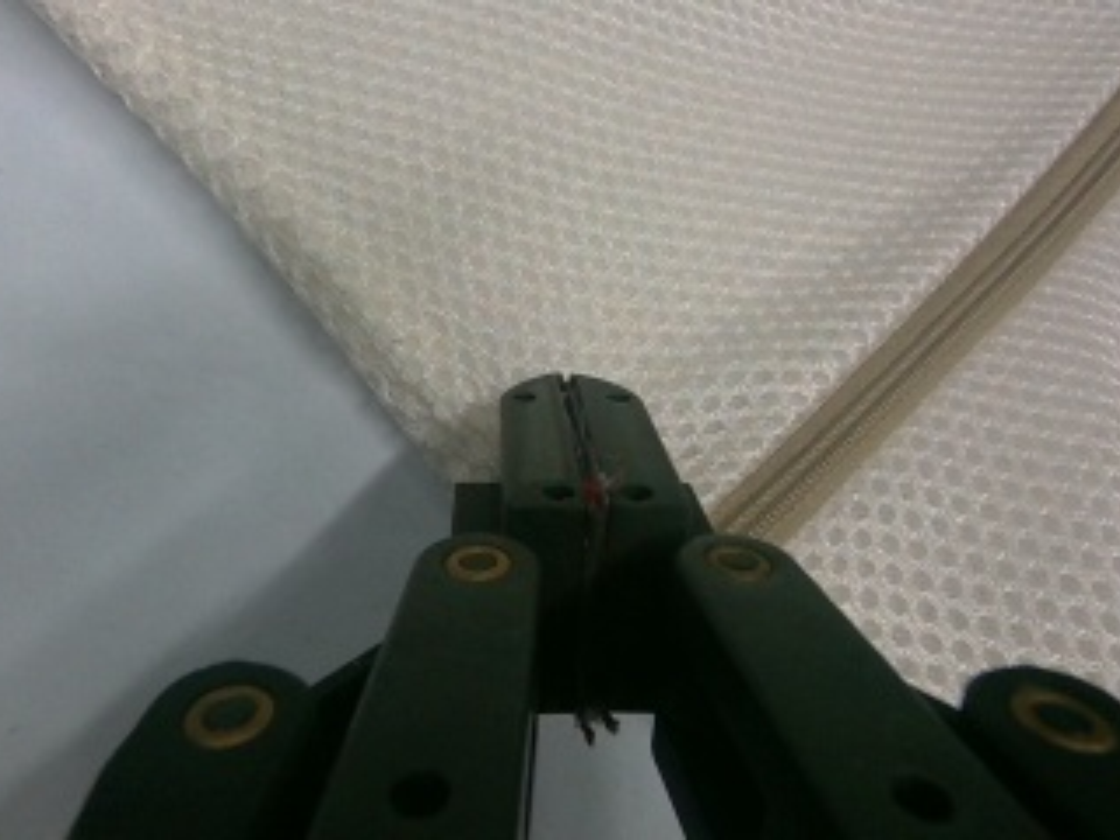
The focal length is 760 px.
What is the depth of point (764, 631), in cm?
6.0
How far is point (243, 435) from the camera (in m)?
0.109
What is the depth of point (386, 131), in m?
0.124
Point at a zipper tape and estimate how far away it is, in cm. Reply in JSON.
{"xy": [981, 295], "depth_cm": 13.5}
